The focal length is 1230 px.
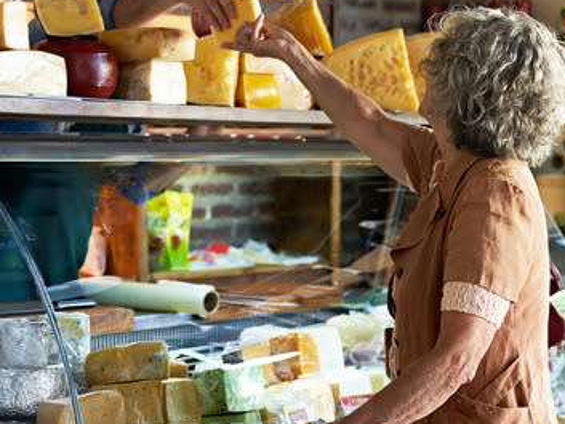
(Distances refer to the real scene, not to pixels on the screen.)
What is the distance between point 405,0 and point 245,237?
3.76 metres

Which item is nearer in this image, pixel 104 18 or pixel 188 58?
pixel 188 58

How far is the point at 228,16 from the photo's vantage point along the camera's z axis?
247 cm

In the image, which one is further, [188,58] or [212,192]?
[212,192]

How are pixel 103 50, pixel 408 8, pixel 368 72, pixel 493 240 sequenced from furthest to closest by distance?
pixel 408 8 > pixel 368 72 > pixel 103 50 > pixel 493 240

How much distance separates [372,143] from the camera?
2.34 metres

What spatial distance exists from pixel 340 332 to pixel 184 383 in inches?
26.7

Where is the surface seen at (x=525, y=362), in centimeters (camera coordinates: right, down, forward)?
(36, 22, 182)

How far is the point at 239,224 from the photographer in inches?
122

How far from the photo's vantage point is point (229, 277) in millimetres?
3151

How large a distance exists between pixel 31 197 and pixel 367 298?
104 centimetres

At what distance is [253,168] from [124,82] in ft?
2.20

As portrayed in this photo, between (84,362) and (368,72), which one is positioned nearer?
(84,362)

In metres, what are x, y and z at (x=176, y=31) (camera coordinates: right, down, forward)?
(-0.20, -0.35, 2.37)

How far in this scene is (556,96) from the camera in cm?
185

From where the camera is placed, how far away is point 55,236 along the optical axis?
2.50 m

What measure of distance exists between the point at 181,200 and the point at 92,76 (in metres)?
0.87

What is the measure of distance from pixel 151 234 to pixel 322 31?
770mm

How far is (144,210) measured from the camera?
275 centimetres

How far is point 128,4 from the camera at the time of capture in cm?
290

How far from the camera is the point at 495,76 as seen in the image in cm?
180

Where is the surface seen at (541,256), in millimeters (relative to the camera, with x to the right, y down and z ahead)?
(388, 67, 1833)

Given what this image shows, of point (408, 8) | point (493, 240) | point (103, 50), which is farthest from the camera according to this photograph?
point (408, 8)
